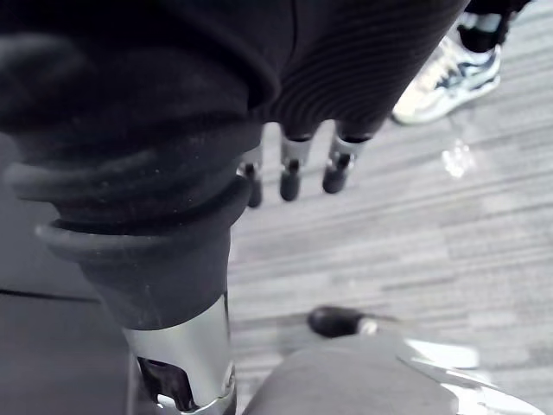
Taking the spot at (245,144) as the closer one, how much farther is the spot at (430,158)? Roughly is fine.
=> 20 inches
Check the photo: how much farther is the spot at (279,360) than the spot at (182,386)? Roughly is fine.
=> 19 inches
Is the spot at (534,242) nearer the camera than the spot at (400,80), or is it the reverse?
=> The spot at (400,80)
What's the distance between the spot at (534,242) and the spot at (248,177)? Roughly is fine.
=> 23 inches
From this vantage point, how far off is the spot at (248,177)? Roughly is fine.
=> 6 inches
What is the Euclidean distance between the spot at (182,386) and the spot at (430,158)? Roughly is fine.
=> 25 inches
